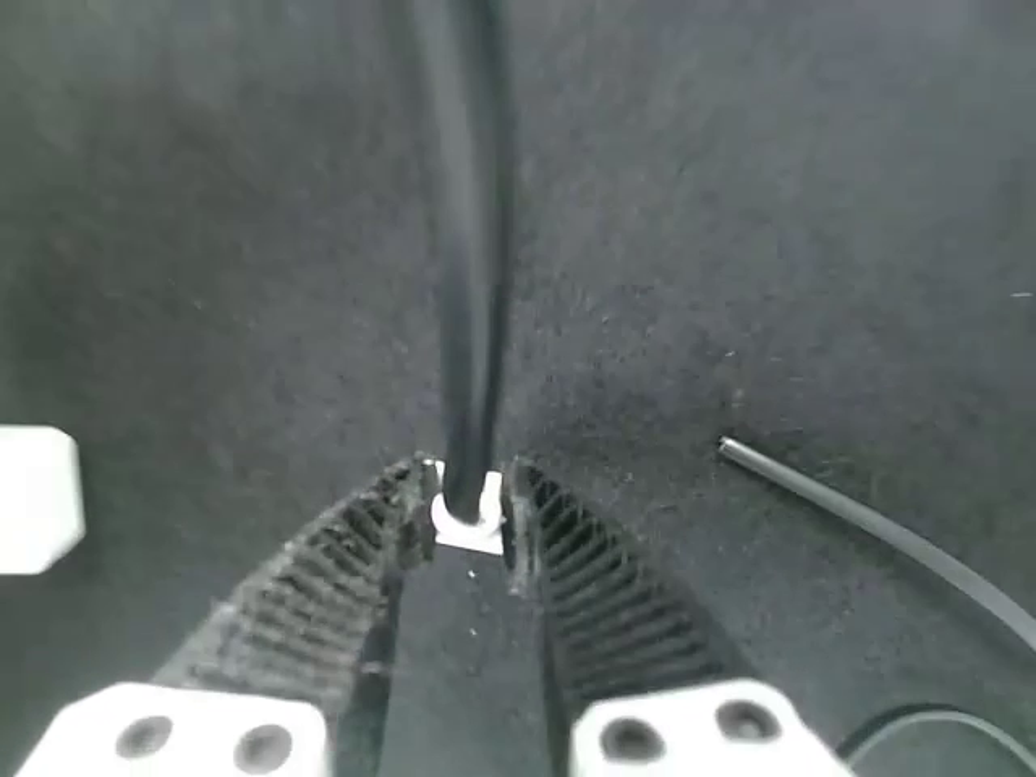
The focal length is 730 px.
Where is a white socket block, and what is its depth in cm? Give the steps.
Position in the image: (31, 499)
Opposite edges: (42, 426), (42, 572)
Size in the image = 572 - 426 = 146 px
True size ≈ 3.4 cm
Depth = focal length · true size / size in the image = 730 · 3.4 / 146 = 17.0 cm
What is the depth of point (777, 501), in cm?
17.4
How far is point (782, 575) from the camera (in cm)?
17.7
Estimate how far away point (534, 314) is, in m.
0.166
